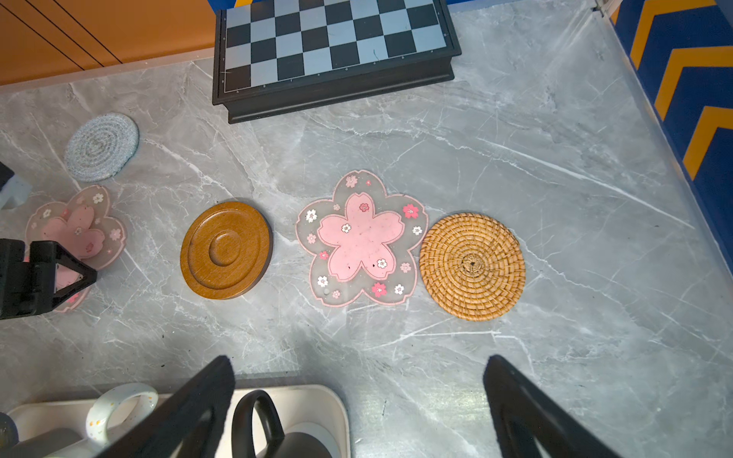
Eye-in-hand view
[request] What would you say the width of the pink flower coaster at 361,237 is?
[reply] The pink flower coaster at 361,237: about 14.5 centimeters.
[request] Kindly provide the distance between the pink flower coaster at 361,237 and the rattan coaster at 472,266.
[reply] It's about 12.4 centimeters.
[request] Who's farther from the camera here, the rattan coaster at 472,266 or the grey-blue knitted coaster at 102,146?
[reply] The grey-blue knitted coaster is deeper.
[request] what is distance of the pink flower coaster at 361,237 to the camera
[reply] 29.8 centimeters from the camera.
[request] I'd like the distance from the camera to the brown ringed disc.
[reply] Somewhere near 30.8 centimeters.
